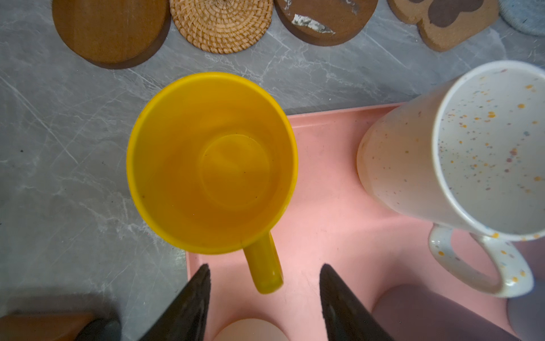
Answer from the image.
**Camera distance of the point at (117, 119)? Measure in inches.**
7.5

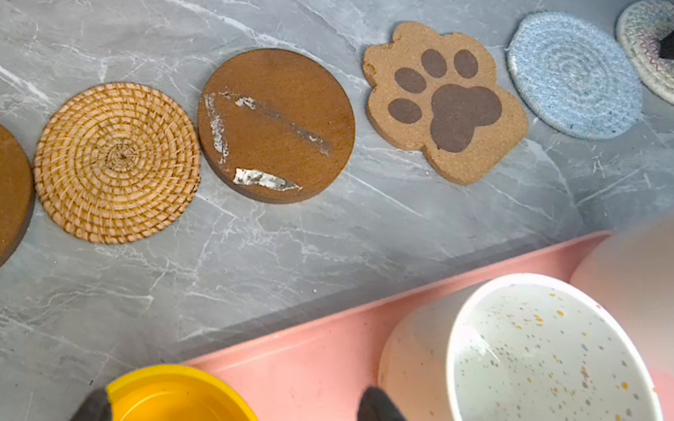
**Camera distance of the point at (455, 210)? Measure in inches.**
13.9

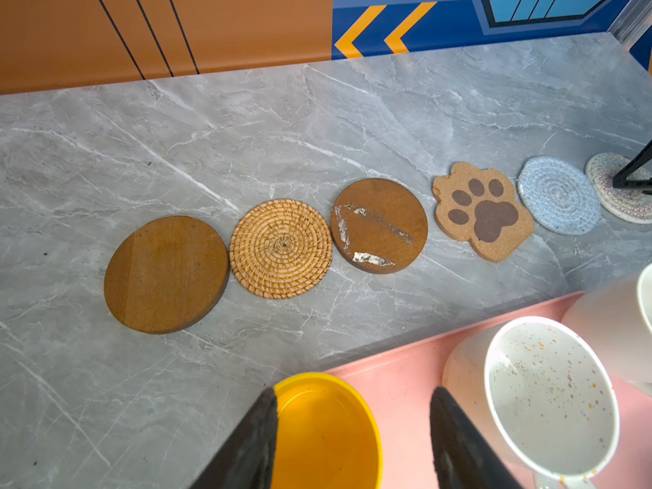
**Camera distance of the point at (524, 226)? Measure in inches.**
13.1

